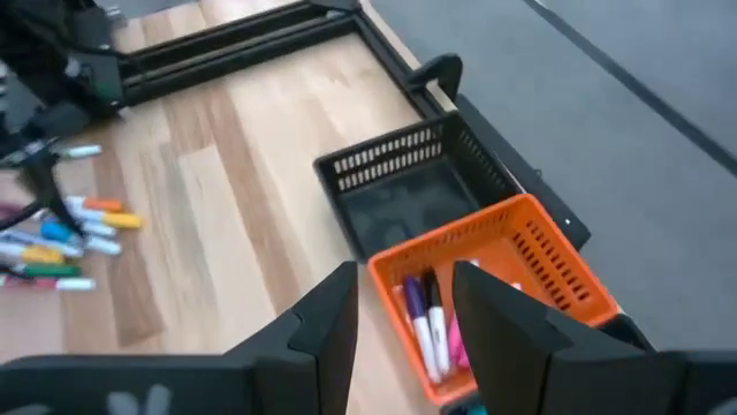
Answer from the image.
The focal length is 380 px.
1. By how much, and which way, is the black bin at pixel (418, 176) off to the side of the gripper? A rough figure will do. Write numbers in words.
Right: four centimetres
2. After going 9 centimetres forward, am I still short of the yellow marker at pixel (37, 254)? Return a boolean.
True
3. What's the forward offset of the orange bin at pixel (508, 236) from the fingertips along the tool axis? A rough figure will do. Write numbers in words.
Twenty-two centimetres
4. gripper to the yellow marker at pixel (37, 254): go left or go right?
Left
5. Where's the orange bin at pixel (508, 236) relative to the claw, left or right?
Right
